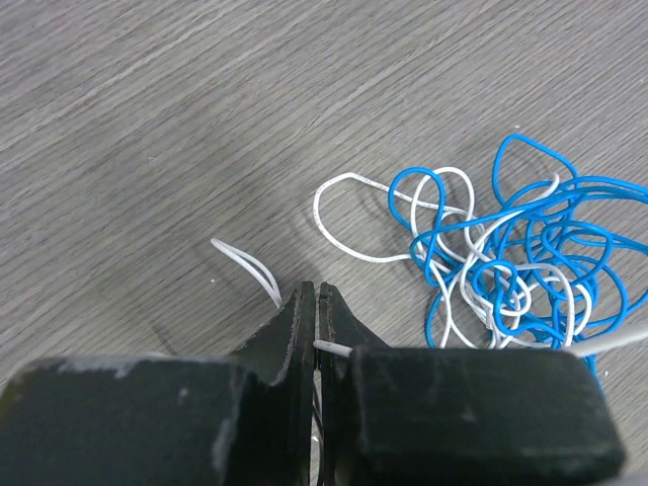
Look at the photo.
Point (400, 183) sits 16.5 cm from the camera.
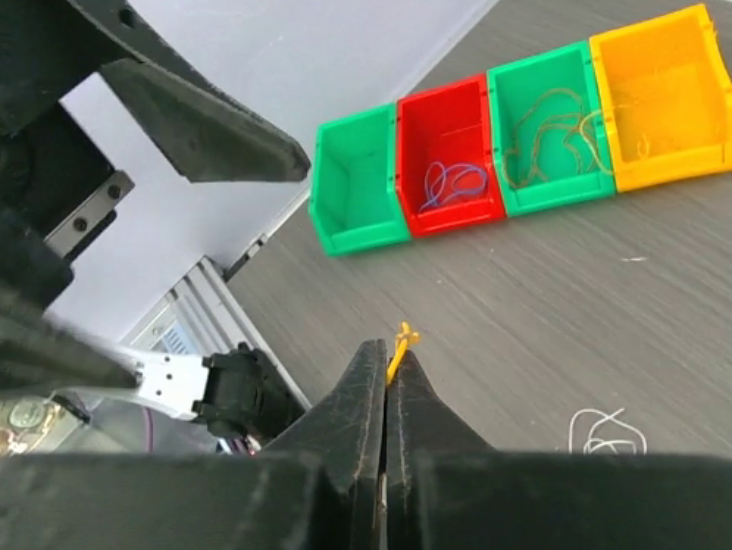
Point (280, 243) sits 85.2 cm from the camera.
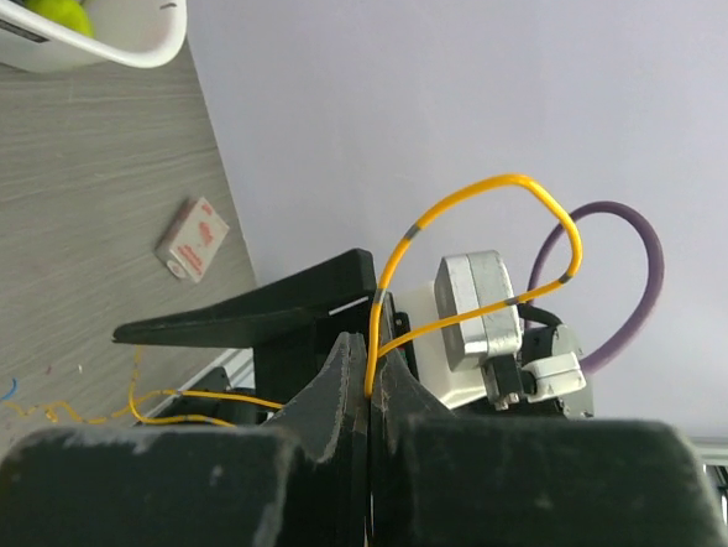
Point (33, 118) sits 51.4 cm from the camera.
